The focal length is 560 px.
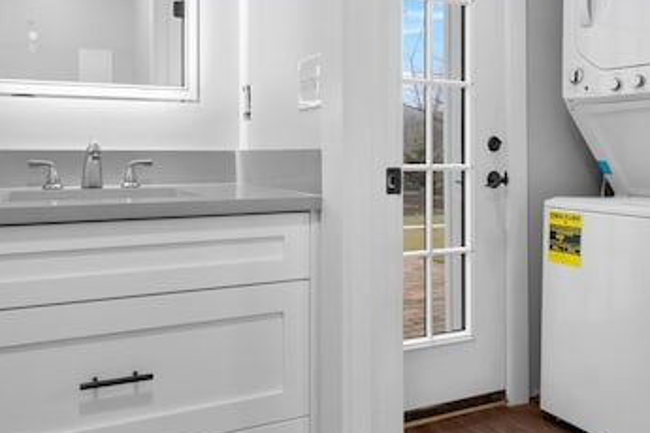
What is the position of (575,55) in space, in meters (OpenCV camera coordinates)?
(0.93, -0.61, 2.18)

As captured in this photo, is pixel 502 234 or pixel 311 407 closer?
pixel 311 407

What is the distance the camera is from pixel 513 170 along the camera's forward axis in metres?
2.29

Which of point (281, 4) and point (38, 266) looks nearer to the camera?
point (38, 266)

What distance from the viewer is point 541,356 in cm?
229

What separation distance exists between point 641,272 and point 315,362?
3.80 feet

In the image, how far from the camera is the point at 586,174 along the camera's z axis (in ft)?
8.31

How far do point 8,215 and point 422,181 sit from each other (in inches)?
60.7

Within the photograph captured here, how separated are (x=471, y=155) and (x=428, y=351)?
75cm

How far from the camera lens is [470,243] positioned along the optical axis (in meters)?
2.26

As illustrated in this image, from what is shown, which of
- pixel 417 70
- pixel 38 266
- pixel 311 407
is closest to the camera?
pixel 38 266

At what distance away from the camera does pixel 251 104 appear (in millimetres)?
1687

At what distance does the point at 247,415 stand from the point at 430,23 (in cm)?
156

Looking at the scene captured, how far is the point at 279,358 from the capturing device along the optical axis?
1.29 meters

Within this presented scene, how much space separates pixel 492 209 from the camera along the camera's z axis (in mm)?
2296

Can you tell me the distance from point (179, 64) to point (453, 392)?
1566 millimetres

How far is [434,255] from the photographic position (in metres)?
2.22

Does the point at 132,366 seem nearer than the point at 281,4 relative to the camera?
Yes

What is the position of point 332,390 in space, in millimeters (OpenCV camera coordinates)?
(7, 370, 1273)

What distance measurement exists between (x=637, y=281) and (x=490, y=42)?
98cm

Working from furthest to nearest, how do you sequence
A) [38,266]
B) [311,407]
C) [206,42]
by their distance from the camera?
1. [206,42]
2. [311,407]
3. [38,266]

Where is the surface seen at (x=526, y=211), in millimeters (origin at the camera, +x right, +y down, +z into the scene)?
(776, -32, 2333)

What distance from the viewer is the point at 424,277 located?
7.28ft
